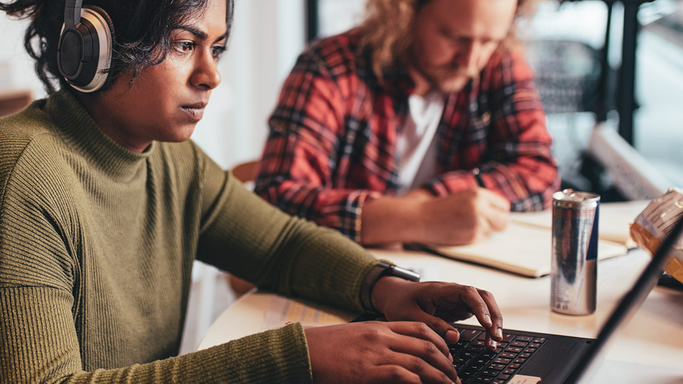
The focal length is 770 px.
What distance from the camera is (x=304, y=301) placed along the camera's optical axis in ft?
3.65

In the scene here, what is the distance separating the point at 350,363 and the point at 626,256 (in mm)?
697

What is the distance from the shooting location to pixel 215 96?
7.49ft

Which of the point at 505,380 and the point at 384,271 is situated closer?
the point at 505,380

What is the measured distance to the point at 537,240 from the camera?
4.39ft

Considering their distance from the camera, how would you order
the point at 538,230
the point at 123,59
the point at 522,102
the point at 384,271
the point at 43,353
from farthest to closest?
1. the point at 522,102
2. the point at 538,230
3. the point at 384,271
4. the point at 123,59
5. the point at 43,353

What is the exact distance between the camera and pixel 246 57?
3.58m

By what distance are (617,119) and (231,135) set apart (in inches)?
65.9

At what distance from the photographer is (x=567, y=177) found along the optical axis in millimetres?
3210

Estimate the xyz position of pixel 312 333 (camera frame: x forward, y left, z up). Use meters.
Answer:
(0.77, 0.03, -0.14)

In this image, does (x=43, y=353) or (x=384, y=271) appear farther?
(x=384, y=271)

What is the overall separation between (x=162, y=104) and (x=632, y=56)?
276cm

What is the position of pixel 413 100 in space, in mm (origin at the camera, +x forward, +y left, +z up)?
(1686, -156, 198)

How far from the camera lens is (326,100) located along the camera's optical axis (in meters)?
1.56

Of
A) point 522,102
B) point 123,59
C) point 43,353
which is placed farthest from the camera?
point 522,102

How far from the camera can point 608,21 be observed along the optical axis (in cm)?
269

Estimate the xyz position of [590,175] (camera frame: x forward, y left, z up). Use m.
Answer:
(2.61, -0.82, 0.05)

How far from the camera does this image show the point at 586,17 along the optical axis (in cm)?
339

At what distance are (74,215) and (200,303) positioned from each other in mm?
1379

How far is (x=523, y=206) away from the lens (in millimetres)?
1558

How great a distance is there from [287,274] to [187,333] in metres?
1.11

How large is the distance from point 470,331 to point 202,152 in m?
0.50

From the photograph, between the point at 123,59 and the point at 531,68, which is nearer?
the point at 123,59
